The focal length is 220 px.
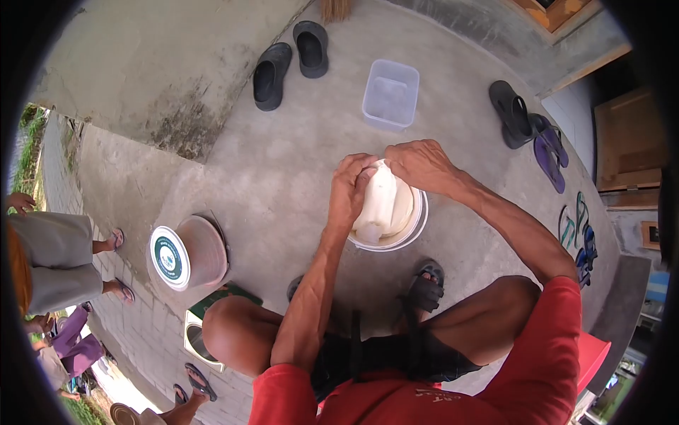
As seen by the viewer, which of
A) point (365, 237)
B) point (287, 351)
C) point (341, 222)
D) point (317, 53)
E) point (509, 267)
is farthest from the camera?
point (509, 267)

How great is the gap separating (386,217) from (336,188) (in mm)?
124

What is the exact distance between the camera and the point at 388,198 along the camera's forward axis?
40.6 cm

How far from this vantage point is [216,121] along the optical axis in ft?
1.78

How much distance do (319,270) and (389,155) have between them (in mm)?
214

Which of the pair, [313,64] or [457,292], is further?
[457,292]

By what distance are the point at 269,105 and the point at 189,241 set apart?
0.45 metres

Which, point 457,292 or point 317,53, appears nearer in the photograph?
point 317,53

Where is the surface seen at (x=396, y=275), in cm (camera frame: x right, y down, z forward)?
(15.7, 17.2, 61.2)

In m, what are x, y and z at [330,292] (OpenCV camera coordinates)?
(-0.019, 0.122, 0.333)

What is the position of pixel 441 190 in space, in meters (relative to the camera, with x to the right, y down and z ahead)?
(0.144, -0.038, 0.295)

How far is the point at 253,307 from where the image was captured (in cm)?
31.2

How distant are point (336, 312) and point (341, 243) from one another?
0.37 m

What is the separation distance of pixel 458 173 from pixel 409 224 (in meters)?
0.20

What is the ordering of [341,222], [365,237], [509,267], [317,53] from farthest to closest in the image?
[509,267] → [317,53] → [365,237] → [341,222]

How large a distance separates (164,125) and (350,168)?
0.45m

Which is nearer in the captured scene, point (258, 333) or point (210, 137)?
point (258, 333)

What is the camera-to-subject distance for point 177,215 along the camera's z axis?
64.8cm

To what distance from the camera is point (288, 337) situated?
0.897 ft

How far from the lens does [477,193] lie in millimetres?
268

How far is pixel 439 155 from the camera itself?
12.09 inches

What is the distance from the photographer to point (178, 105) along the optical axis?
360 millimetres

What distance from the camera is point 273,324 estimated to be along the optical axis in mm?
322
